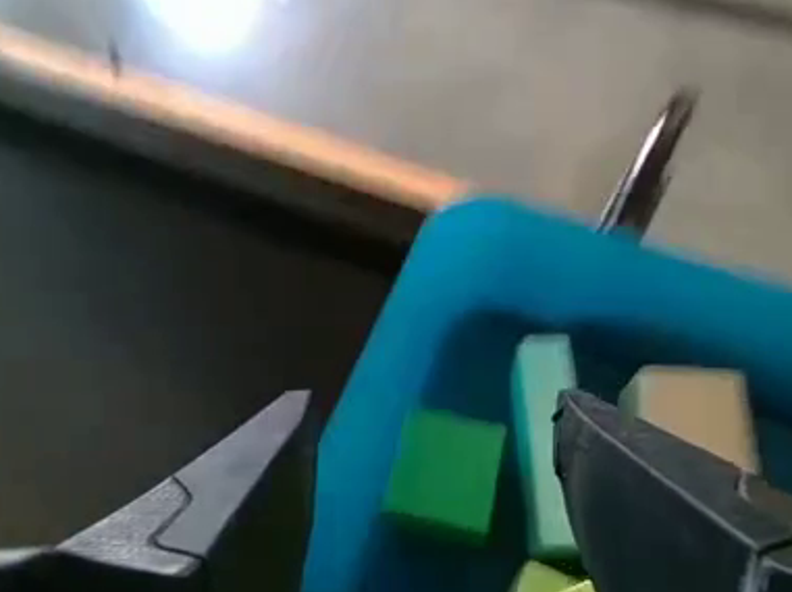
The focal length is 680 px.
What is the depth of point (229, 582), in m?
0.064
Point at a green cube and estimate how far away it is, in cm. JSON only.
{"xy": [445, 474], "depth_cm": 19.4}
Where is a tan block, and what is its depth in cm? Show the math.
Position in the image: (687, 412)
Endpoints: (639, 372), (751, 426)
Size in pixels = sqrt((751 - 639)^2 + (426 - 372)^2) = 124 px
True size ≈ 3.4 cm
Depth = focal length * true size / size in pixels = 680 * 3.4 / 124 = 18.6 cm
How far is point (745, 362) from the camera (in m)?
0.201
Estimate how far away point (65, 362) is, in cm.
25.4
